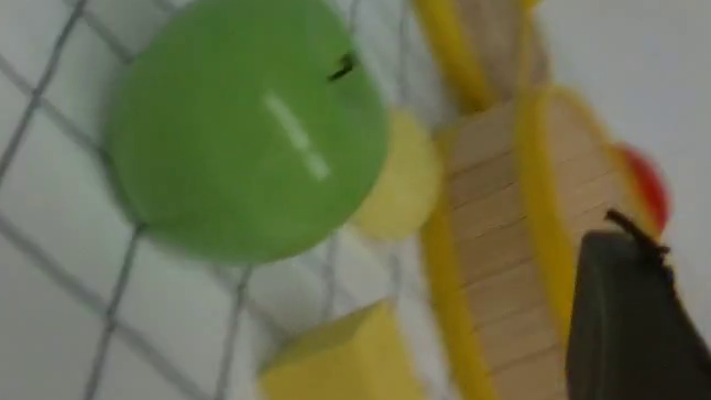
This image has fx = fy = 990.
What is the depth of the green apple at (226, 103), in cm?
27.5
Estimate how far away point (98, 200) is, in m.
0.28
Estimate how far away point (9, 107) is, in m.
0.26
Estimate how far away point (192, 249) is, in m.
0.28
